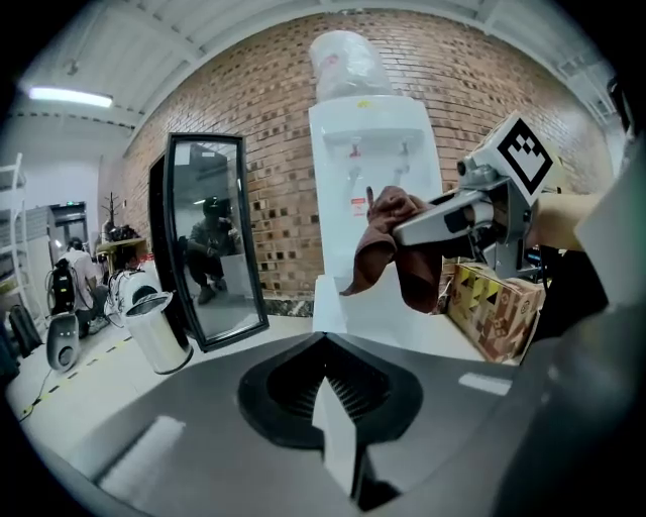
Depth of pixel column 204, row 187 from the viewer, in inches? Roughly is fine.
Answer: 22in
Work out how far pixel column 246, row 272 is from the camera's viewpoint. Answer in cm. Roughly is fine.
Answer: 72cm
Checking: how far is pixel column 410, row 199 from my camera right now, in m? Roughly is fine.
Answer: 0.15m
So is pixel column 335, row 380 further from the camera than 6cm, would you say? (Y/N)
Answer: Y
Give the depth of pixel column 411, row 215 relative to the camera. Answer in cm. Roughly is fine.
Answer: 15cm
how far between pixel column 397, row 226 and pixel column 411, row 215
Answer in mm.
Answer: 21mm
